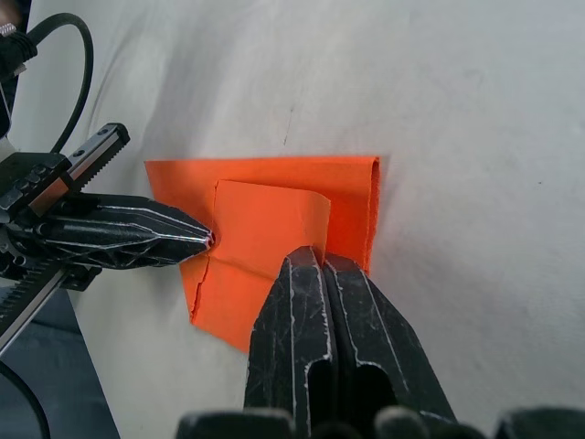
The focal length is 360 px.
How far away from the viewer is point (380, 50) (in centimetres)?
11.1

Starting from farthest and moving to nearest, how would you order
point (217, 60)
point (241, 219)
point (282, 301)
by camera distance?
point (217, 60)
point (241, 219)
point (282, 301)

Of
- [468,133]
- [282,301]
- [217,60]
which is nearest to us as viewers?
[282,301]

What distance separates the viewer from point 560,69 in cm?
8.0

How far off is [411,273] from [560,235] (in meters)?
0.034

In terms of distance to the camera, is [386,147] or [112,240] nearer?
[386,147]

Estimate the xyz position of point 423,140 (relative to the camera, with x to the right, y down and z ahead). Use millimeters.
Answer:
(36, -21, 98)

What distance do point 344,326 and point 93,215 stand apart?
0.393ft

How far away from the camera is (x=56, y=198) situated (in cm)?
14.7

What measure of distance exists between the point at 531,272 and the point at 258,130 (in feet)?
0.347

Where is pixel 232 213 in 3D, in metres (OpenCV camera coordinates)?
(-0.023, -0.002, 0.134)

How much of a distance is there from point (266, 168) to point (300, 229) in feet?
0.096

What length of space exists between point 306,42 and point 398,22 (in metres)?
0.038

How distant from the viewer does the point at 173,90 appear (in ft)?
0.656

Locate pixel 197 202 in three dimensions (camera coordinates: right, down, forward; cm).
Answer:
(-4.1, -0.6, 15.3)

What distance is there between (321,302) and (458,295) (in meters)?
0.040

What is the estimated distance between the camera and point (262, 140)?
0.143 m

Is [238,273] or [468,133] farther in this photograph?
[238,273]

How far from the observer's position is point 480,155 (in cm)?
8.8

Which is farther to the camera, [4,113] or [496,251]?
[4,113]

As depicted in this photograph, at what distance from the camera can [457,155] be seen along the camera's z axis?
0.302ft

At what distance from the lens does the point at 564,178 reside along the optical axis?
0.252 ft

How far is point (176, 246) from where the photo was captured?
13.4 cm
